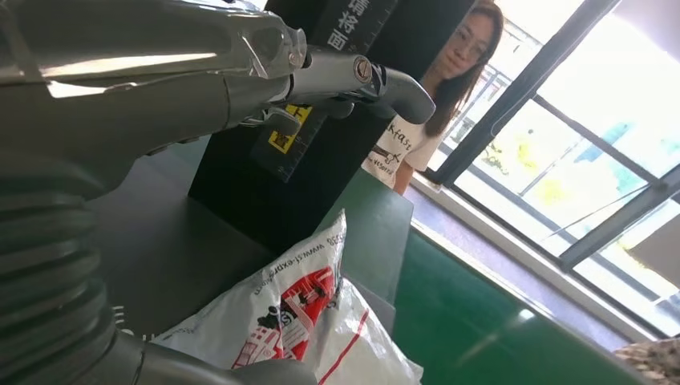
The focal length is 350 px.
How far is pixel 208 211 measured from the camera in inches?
15.66

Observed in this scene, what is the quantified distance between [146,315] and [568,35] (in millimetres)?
2161

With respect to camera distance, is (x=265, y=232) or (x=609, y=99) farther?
(x=609, y=99)

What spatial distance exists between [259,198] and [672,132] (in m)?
2.471

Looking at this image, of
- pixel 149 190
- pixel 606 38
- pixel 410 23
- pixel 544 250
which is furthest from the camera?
pixel 544 250

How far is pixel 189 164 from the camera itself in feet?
1.435

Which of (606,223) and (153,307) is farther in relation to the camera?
(606,223)

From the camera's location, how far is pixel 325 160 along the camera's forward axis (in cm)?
33.1

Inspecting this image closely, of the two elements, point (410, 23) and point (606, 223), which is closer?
point (410, 23)

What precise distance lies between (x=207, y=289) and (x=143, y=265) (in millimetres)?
60

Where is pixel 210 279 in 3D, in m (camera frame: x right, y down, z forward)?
(-0.126, 0.082, 0.337)

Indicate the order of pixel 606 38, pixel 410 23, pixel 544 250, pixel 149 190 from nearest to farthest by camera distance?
pixel 410 23 → pixel 149 190 → pixel 606 38 → pixel 544 250

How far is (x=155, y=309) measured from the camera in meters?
0.291

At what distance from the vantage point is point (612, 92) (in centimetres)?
187.8

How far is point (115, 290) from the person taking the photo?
28.5 cm

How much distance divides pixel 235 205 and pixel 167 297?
0.395ft

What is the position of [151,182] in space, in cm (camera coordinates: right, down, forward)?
(-21.1, -1.4, 38.6)

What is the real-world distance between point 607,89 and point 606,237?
101.6cm

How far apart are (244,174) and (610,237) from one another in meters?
2.736

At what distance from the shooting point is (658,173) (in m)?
2.001

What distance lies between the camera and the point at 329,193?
0.346 m

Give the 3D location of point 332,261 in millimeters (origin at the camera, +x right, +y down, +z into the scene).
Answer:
(-6, 55, 289)

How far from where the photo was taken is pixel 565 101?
195.6 cm
